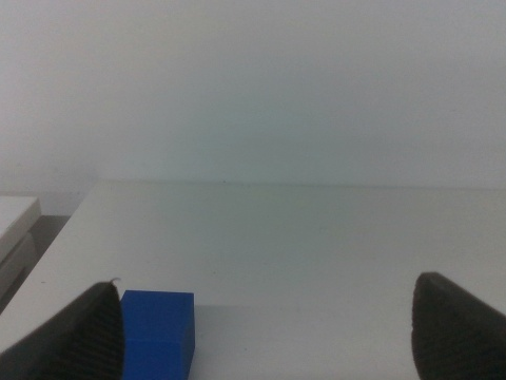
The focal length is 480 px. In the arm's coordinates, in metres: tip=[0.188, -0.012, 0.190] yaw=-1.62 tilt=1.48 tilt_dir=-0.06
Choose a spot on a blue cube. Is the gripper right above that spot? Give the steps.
Blue cube: at (158, 333)
Spot straight below the gripper: below the picture
Offset right in the picture ≈ -0.055 m
Offset up in the picture ≈ 0.143 m
Picture right, in the arm's axes = (cos(yaw), sin(yaw)) = (cos(-1.62), sin(-1.62)) = (-0.049, -0.999)
Picture up, in the arm's axes = (-sin(yaw), cos(yaw)) = (0.999, -0.049)
Move = offset right · picture right + offset up · picture up = -0.055 · (-0.049, -0.999) + 0.143 · (0.999, -0.049) = (0.146, 0.048) m
Goal = tip + move = (0.188, -0.012) + (0.146, 0.048) = (0.334, 0.036) m
Length of the move = √(0.146² + 0.048²) = 0.154 m
Lined up (within 0.02 m)? 0.154 ≥ 0.02, so no
